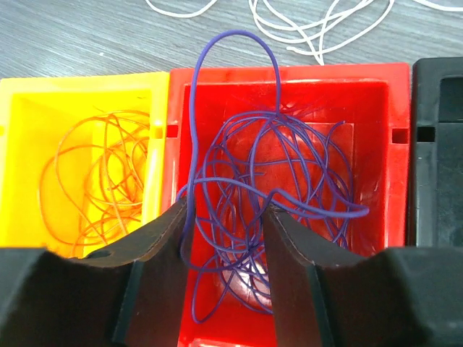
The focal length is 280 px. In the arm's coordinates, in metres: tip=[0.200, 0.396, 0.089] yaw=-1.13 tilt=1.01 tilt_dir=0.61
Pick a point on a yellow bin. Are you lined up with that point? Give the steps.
Yellow bin: at (40, 108)
Spot straight below the gripper: (251, 207)
Gap right in the image ~ -0.129 m
Gap up in the image ~ 0.064 m
Image right, in the arm's axes = (cos(yaw), sin(yaw)) = (cos(-1.13), sin(-1.13)) = (0.427, -0.904)
Image up, in the arm's axes = (-sin(yaw), cos(yaw)) = (0.904, 0.427)
Move = gap right * image right + gap up * image up = -0.129 * (0.427, -0.904) + 0.064 * (0.904, 0.427) = (0.003, 0.144) m
Goal = tip + move = (0.200, 0.396) + (0.003, 0.144) = (0.203, 0.540) m
Distance to move = sqrt(0.003**2 + 0.144**2) = 0.144 m
Lined up (within 0.02 m)? 0.144 >= 0.02, so no
